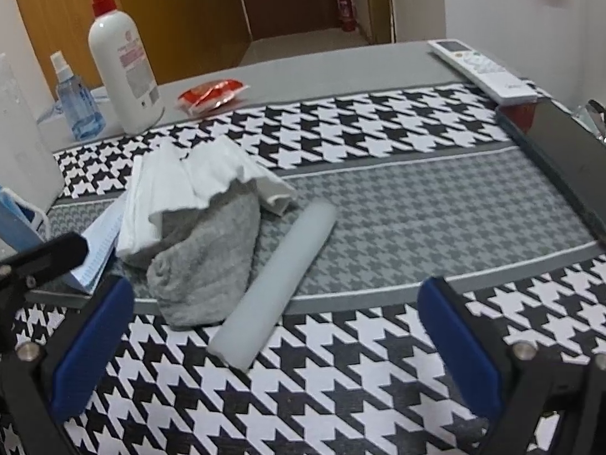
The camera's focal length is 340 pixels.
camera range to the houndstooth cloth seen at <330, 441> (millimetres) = 104
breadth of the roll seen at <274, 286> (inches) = 0.8
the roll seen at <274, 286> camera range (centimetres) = 16.2
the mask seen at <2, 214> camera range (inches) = 5.5
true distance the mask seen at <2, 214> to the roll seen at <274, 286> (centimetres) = 15.4
